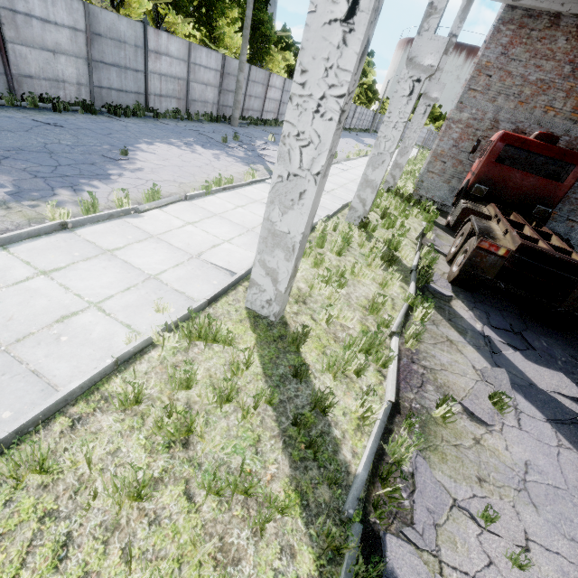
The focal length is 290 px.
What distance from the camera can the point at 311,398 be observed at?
3.56 metres

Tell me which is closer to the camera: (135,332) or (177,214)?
(135,332)

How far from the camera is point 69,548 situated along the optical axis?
81.0 inches

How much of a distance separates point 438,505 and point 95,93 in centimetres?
1821

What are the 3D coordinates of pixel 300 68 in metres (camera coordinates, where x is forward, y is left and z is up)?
(2.96, -0.12, 2.26)

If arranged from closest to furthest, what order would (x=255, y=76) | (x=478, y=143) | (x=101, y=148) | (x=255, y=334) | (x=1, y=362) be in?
(x=1, y=362), (x=255, y=334), (x=101, y=148), (x=478, y=143), (x=255, y=76)

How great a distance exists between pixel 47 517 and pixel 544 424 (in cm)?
597

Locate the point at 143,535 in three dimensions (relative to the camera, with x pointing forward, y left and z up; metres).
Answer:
(2.21, 1.12, -1.88)

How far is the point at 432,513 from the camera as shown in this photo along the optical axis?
285 cm

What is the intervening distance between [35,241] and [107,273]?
4.59 feet

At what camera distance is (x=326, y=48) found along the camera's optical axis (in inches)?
110

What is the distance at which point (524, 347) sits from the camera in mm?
5832

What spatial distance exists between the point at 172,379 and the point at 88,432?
0.85 meters

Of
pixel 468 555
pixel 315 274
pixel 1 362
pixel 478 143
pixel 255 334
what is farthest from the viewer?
pixel 478 143

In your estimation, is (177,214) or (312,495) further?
(177,214)

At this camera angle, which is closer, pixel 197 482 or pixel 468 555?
pixel 197 482

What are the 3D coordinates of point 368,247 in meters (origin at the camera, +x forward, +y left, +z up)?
(7.81, -2.14, 1.11)

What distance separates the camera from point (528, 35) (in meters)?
11.2

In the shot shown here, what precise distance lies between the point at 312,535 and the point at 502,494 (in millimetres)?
2307

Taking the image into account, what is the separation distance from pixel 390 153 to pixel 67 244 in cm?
799

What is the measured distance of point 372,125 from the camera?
56219 millimetres

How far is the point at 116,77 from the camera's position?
13562 millimetres

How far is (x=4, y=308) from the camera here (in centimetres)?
353
